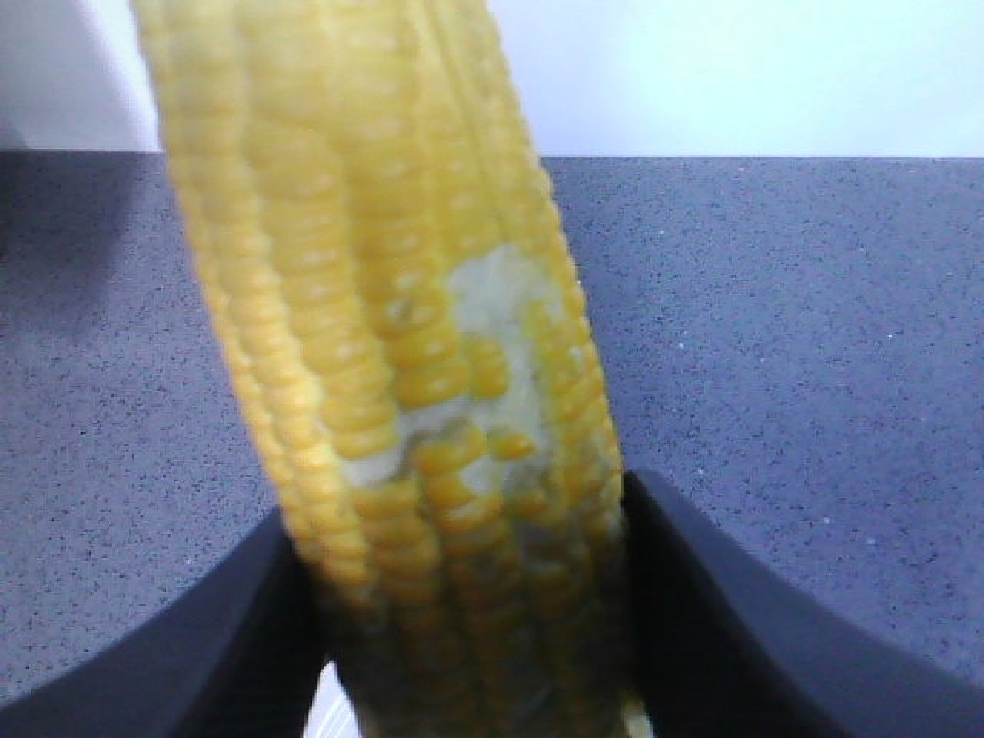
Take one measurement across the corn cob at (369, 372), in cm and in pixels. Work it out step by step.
True size ≈ 4.4 cm
Edge pixels: (241, 408), (585, 313)
Size in the image = √((585 - 241)² + (408 - 313)²) = 357 px
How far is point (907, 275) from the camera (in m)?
0.491
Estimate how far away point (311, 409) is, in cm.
9.0
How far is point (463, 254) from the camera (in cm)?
8.6
